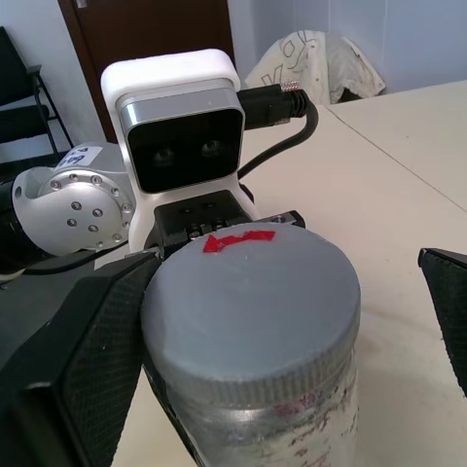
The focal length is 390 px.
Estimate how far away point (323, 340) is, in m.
0.073
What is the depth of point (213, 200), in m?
0.168
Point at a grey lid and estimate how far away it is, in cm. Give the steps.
Location: (250, 323)
Edges: (141, 315), (358, 315)
Apparent span = 358 − 141 = 217 px
Actual span ≈ 4.7 cm
Depth = focal length × actual span / apparent span = 390 × 4.7 / 217 = 8.4 cm
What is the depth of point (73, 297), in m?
0.069
